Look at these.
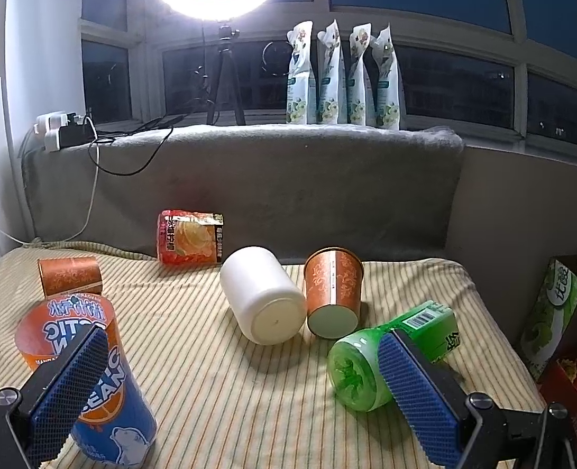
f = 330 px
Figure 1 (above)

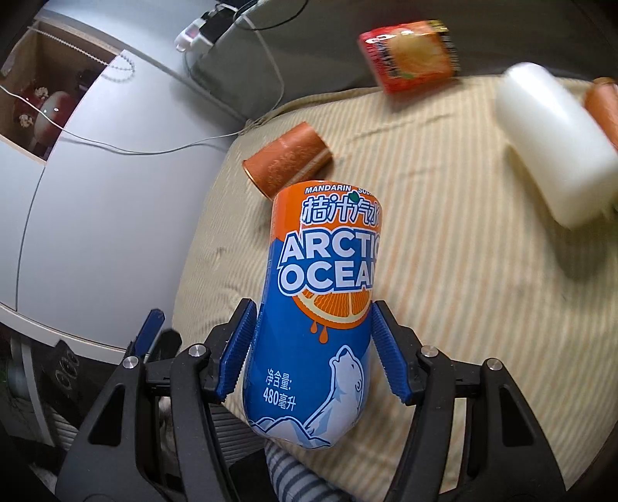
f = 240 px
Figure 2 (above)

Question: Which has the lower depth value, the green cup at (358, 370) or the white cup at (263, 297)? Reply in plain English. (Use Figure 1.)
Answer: From the camera's viewpoint, the closer of the green cup at (358, 370) and the white cup at (263, 297) is the green cup.

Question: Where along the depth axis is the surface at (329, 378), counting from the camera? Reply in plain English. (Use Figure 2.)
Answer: Looking through the camera, the surface at (329, 378) is about 3 inches away.

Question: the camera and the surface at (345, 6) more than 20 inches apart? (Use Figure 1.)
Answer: yes

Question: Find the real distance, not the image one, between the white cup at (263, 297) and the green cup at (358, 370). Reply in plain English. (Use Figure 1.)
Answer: Going straight from the white cup at (263, 297) to the green cup at (358, 370) covers 4 inches.

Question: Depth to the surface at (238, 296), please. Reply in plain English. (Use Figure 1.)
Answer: From where the picture was taken, the surface at (238, 296) is about 12 inches away.

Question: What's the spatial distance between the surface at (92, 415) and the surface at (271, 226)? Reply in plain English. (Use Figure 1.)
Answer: From the surface at (92, 415) to the surface at (271, 226) it is 16 inches.

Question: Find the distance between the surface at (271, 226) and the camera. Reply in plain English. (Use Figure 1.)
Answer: Relative to the camera, the surface at (271, 226) sits at a depth of 21 inches.

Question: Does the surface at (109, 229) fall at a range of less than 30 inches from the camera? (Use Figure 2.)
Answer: yes

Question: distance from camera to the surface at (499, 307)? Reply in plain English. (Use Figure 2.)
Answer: In camera coordinates, the surface at (499, 307) has a depth of 5 inches.

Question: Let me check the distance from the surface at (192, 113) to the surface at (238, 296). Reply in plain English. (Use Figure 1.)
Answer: The Euclidean distance from the surface at (192, 113) to the surface at (238, 296) measures 45 inches.

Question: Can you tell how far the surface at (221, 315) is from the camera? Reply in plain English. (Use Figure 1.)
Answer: The distance between the lens and the surface at (221, 315) is 15 inches.

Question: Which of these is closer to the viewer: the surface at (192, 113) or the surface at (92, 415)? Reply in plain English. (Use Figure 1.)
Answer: In the comparison between the surface at (192, 113) and the surface at (92, 415), the closer to the camera is the surface at (92, 415).

